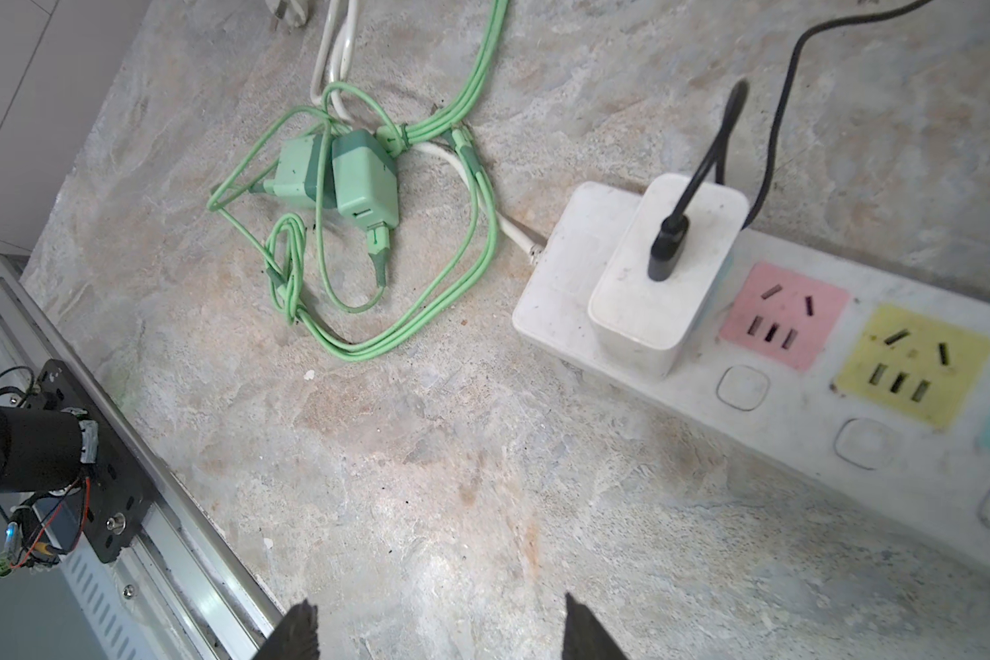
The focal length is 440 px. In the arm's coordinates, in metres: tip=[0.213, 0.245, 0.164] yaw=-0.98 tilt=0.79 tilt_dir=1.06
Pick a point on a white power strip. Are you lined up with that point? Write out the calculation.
White power strip: at (910, 463)
Where the gripper would land if lowered straight down: (553, 542)
Offset right in the picture ≈ 0.132 m
Offset up in the picture ≈ 0.035 m
Picture right, in the arm's axes = (cos(yaw), sin(yaw)) = (cos(-0.98), sin(-0.98)) = (0.557, -0.830)
Picture up, in the arm's axes = (-sin(yaw), cos(yaw)) = (0.830, 0.557)
Move = offset right · picture right + offset up · picture up = 0.132 · (0.557, -0.830) + 0.035 · (0.830, 0.557) = (0.103, -0.090) m
Goal = tip + move = (0.213, 0.245) + (0.103, -0.090) = (0.316, 0.155) m
Length of the move = √(0.103² + (-0.090)²) = 0.137 m
Lined up (within 0.02 m)? 0.137 ≥ 0.02, so no
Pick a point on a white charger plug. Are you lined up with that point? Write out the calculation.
White charger plug: at (641, 314)
Where the gripper would land if lowered straight down: (553, 542)
Offset right in the picture ≈ 0.048 m
Offset up in the picture ≈ 0.079 m
Picture right, in the arm's axes = (cos(yaw), sin(yaw)) = (cos(-0.98), sin(-0.98)) = (0.557, -0.830)
Picture up, in the arm's axes = (-sin(yaw), cos(yaw)) = (0.830, 0.557)
Move = offset right · picture right + offset up · picture up = 0.048 · (0.557, -0.830) + 0.079 · (0.830, 0.557) = (0.092, 0.004) m
Goal = tip + move = (0.213, 0.245) + (0.092, 0.004) = (0.305, 0.249) m
Length of the move = √(0.092² + 0.004²) = 0.092 m
Lined up (within 0.02 m)? 0.092 ≥ 0.02, so no
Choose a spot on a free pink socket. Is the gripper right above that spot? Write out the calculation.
Free pink socket: at (787, 308)
Where the gripper would land if lowered straight down: (553, 542)
Offset right in the picture ≈ 0.104 m
Offset up in the picture ≈ 0.093 m
Picture right, in the arm's axes = (cos(yaw), sin(yaw)) = (cos(-0.98), sin(-0.98)) = (0.557, -0.830)
Picture up, in the arm's axes = (-sin(yaw), cos(yaw)) = (0.830, 0.557)
Move = offset right · picture right + offset up · picture up = 0.104 · (0.557, -0.830) + 0.093 · (0.830, 0.557) = (0.135, -0.035) m
Goal = tip + move = (0.213, 0.245) + (0.135, -0.035) = (0.348, 0.210) m
Length of the move = √(0.135² + (-0.035)²) = 0.139 m
Lined up (within 0.02 m)? 0.139 ≥ 0.02, so no
